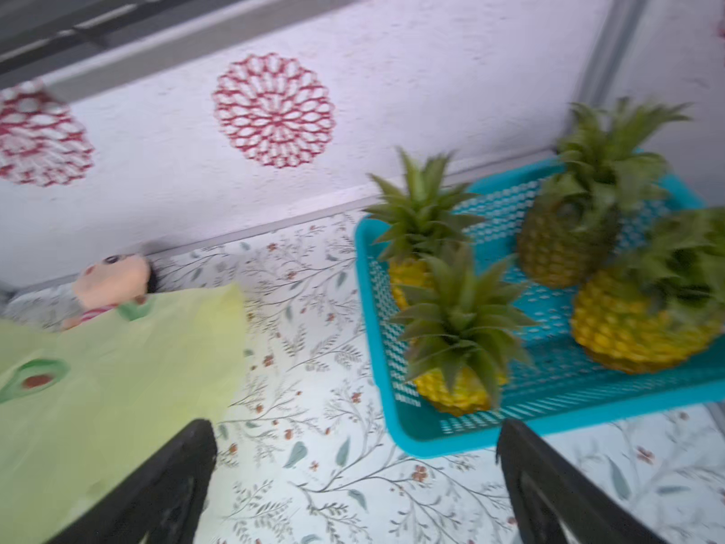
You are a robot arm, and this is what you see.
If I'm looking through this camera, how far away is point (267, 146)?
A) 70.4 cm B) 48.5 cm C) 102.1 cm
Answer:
B) 48.5 cm
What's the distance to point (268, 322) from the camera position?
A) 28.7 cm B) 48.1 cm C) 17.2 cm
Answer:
B) 48.1 cm
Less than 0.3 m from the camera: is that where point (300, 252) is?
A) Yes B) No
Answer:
B) No
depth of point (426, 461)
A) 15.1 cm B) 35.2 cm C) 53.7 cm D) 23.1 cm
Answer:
B) 35.2 cm
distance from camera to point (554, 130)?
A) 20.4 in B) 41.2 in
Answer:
A) 20.4 in
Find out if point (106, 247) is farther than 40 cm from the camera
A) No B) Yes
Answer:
B) Yes
